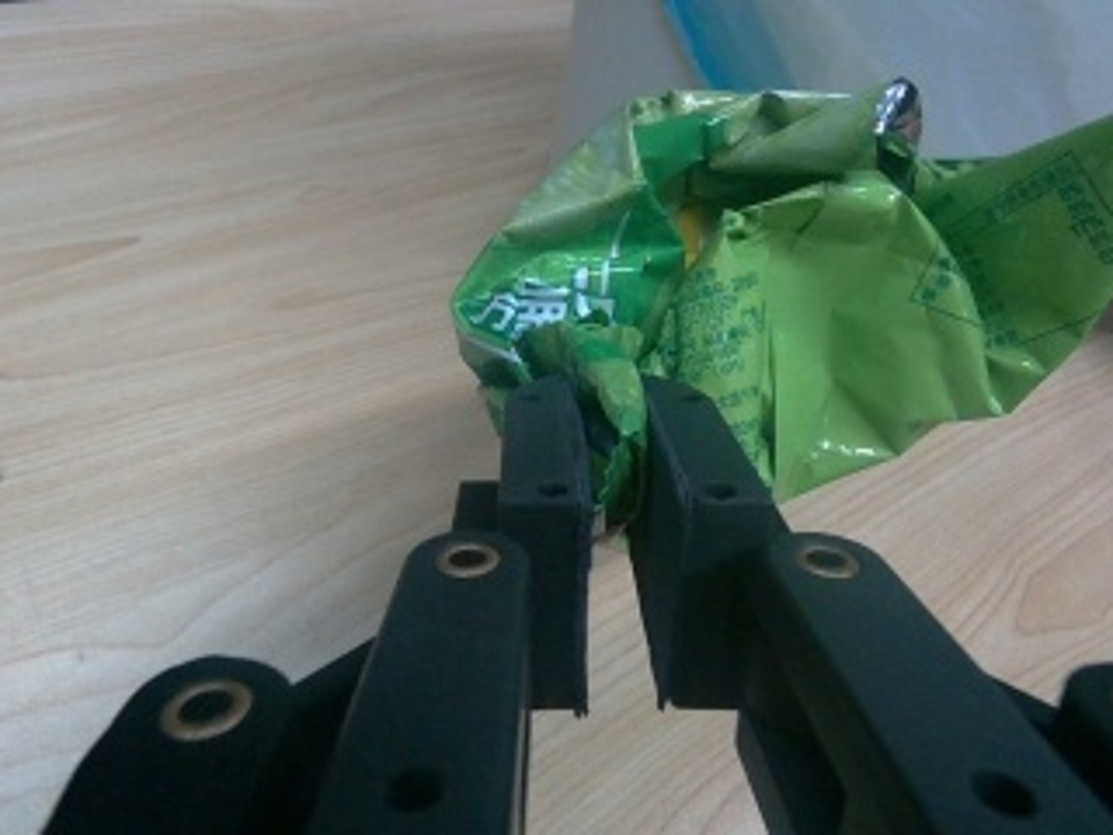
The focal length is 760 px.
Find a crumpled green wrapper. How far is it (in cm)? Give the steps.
Pixel: (784, 283)
Edge pixels: (799, 92), (840, 476)
Size in the image = sqrt((840 - 799)^2 + (476 - 92)^2) = 386 px
Actual size ≈ 6.7 cm
Depth = focal length * actual size / size in the image = 760 * 6.7 / 386 = 13.2 cm
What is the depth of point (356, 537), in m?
0.23
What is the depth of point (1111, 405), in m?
0.32
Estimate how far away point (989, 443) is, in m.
0.29
